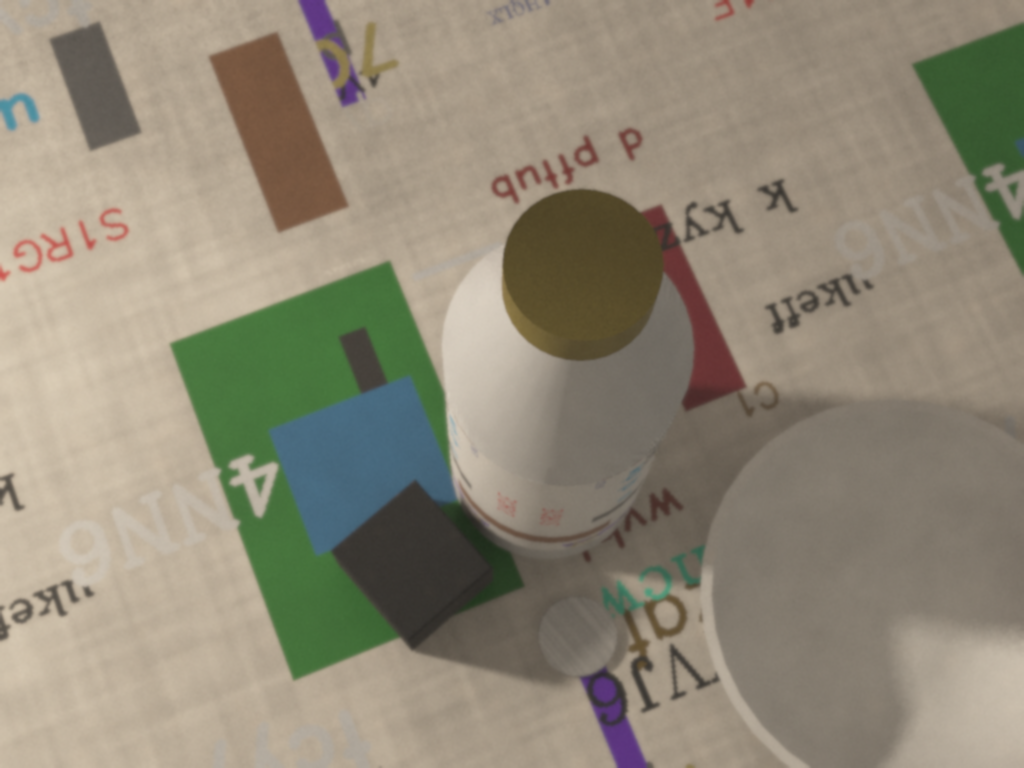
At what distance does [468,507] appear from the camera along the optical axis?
1.404ft

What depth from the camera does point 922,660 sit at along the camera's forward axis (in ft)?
1.42

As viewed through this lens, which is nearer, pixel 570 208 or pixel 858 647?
pixel 570 208

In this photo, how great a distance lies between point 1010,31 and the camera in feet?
1.61

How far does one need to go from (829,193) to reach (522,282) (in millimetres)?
216

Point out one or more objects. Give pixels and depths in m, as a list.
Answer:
- block [413,564]: 0.415 m
- bottle [563,373]: 0.304 m

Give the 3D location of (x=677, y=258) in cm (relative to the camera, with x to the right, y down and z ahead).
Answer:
(5.0, -3.8, 46.8)

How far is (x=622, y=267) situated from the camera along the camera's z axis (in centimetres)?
28.6

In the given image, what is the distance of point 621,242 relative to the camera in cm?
28.7

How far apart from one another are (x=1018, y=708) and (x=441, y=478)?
171 mm

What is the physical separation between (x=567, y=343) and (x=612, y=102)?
0.21 meters

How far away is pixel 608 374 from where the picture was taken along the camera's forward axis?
30.6cm

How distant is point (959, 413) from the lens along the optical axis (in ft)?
1.39

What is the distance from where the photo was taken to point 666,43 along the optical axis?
1.599 ft

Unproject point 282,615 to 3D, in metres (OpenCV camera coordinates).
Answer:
(-0.065, 0.065, 0.436)

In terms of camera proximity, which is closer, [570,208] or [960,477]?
[570,208]

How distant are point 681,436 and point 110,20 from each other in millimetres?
221

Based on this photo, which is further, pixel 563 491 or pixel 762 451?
pixel 762 451
